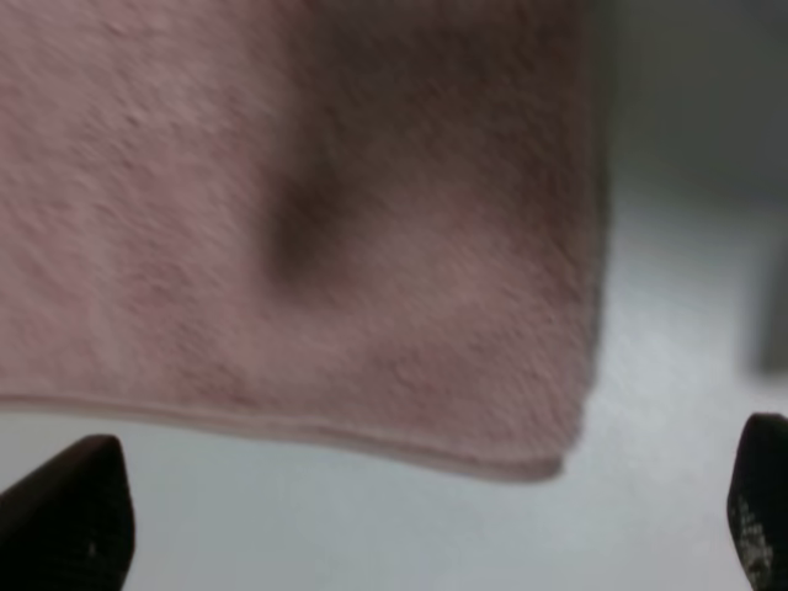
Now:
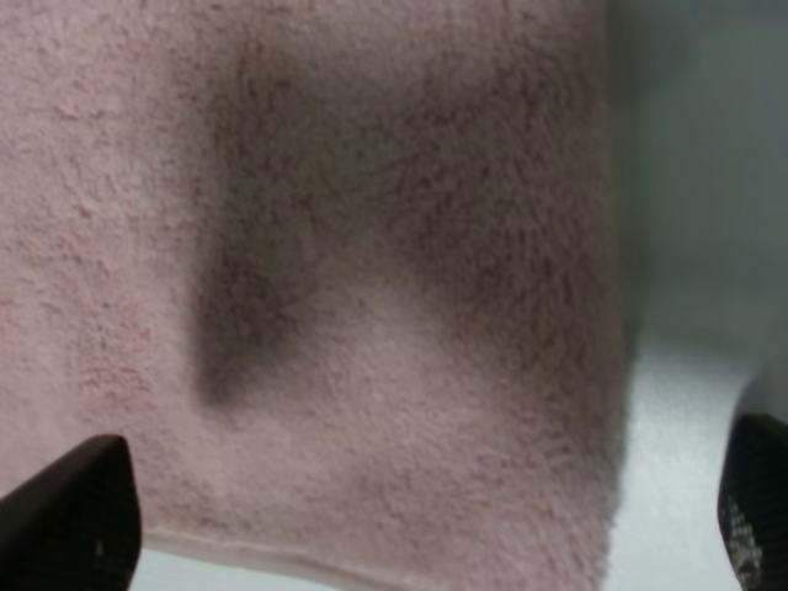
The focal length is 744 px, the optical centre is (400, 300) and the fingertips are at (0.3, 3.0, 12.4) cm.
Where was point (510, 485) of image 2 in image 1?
[501, 353]
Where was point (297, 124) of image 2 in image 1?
[325, 42]
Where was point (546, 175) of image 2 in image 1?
[535, 82]
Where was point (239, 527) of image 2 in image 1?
[268, 404]
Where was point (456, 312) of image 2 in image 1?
[458, 205]
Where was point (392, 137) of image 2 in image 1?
[406, 52]
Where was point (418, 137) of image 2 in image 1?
[428, 52]
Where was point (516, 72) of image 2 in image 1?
out of view
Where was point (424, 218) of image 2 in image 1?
[433, 124]
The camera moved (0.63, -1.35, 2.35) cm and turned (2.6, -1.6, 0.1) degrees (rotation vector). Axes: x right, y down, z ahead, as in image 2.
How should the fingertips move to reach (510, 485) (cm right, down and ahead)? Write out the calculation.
In image 1: (501, 353)
Lens distortion: small
With the camera's turn undone = (501, 353) rotated by (-2.6, 1.6, -0.1) degrees = (523, 387)
Shift in y = 387 - 485 = -98 px
Pixels from centre = 387 - 300 = 87 px
Depth = (focal length * move down - pixels from centre * move ahead) / shift = (744 * (-1.35) - 87 * 2.35) / (-98) = (-1004.4 - 204.45) / (-98) = -1208.85 / (-98) = 12.3 cm
Right of the camera = (x - centre x) * depth / focal length = (510 - 400) * 12.3 / 744 = 1.8 cm
Down from the camera = (y - centre y) * depth / focal length = (485 - 300) * 12.3 / 744 = 3.1 cm
From the fingertips = (right, down, depth) - fingertips = (1.8, 3.1, 12.3) - (0.3, 3.0, 12.4) = (1.5, 0.1, -0.1) cm
Between the fingers? yes
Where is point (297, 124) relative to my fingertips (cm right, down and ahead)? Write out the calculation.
In image 1: (325, 42)
Lens distortion: small
With the camera's turn undone = (325, 42) rotated by (-2.6, 1.6, -0.1) degrees = (346, 80)
Shift in x = 346 - 297 = 49 px
Pixels from centre = 346 - 400 = -54 px
Depth = (focal length * move right - pixels from centre * move ahead) / shift = (744 * 0.63 - (-54) * 2.35) / 49 = (468.72 - (-126.9)) / 49 = 595.62 / 49 = 12.2 cm
Right of the camera = (x - centre x) * depth / focal length = (297 - 400) * 12.2 / 744 = -1.7 cm
Down from the camera = (y - centre y) * depth / focal length = (124 - 300) * 12.2 / 744 = -2.9 cm
From the fingertips = (right, down, depth) - fingertips = (-1.7, -2.9, 12.2) - (0.3, 3.0, 12.4) = (-2.0, -5.9, -0.2) cm
Between the fingers? no
